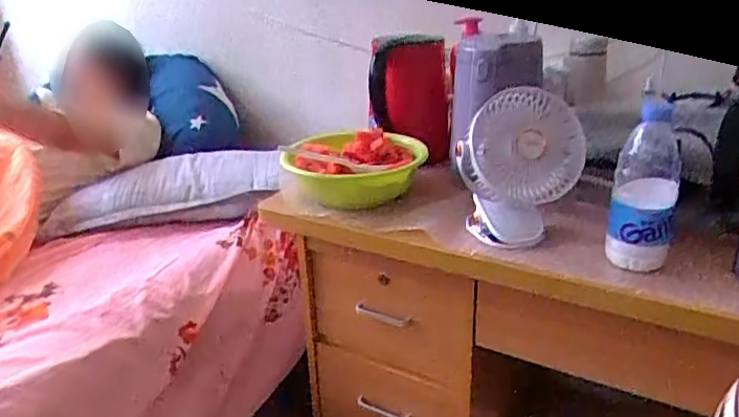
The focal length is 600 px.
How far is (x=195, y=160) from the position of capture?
1502mm

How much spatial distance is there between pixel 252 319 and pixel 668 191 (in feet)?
2.804

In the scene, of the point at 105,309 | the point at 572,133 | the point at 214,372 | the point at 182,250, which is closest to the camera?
the point at 572,133

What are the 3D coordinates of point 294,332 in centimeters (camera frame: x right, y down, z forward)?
(-16.9, 28.0, 134.9)

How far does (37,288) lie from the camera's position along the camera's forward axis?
1141 millimetres

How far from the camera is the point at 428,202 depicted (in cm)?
104.5

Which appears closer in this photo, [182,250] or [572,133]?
[572,133]

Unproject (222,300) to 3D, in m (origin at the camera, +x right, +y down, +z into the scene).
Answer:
(-0.300, 0.187, 1.216)

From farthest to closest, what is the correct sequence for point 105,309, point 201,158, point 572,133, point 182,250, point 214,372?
point 201,158
point 182,250
point 214,372
point 105,309
point 572,133

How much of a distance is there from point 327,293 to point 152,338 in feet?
1.022

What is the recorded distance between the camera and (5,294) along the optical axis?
3.708 feet

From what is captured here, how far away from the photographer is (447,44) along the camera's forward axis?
1.548 metres

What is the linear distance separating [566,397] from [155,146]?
1229 mm

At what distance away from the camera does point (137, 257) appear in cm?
124.7

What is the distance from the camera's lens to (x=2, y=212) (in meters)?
1.266

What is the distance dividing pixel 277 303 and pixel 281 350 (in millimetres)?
104

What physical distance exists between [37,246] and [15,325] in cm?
39.2

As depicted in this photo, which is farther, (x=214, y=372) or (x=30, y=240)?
(x=30, y=240)

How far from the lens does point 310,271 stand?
104.7cm

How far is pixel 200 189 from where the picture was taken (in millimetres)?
1444

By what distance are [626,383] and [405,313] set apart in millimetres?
366

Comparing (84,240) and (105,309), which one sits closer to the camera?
(105,309)

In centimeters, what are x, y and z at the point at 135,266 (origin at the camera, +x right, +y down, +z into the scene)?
(-46.8, 11.6, 119.3)
